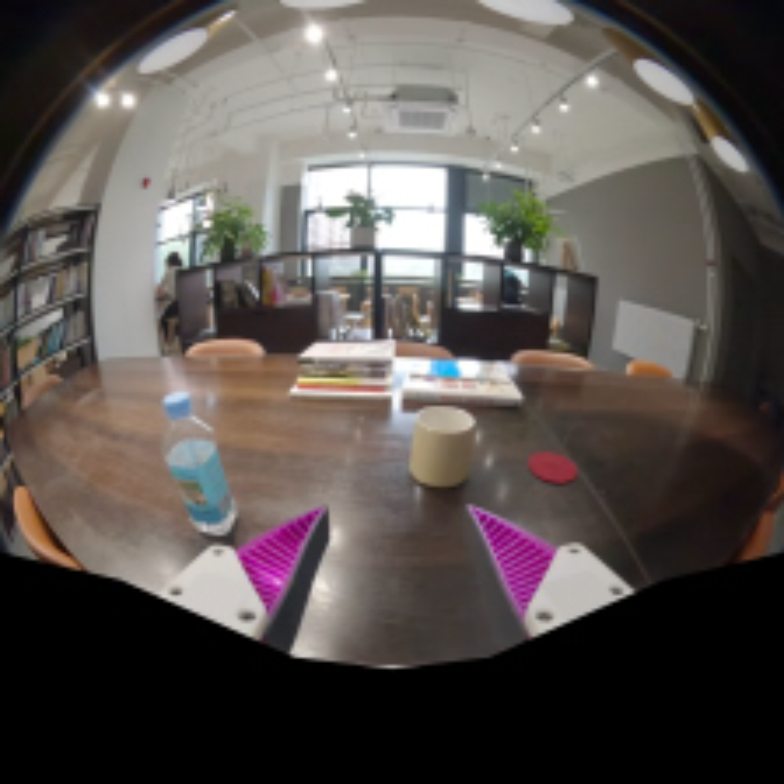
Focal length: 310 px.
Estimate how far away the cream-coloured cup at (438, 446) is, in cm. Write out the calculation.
True span ≈ 8.5 cm
Edge pixels: (411, 446), (474, 446)
Span in pixels = 474 - 411 = 63 px
Depth = focal length × true span / span in pixels = 310 × 8.5 / 63 = 41.8 cm
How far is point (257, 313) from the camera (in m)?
1.77
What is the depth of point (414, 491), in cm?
40.1
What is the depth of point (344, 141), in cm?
431.7
